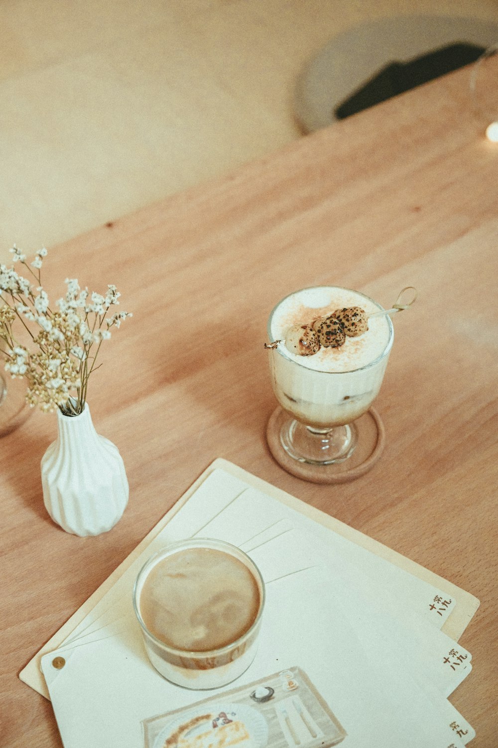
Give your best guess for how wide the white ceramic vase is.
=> around 2.3 inches
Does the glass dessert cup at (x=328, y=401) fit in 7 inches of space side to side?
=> yes
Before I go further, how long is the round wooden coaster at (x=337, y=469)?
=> around 3.4 inches
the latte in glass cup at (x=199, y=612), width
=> around 3.2 inches
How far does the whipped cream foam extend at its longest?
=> around 3.4 inches
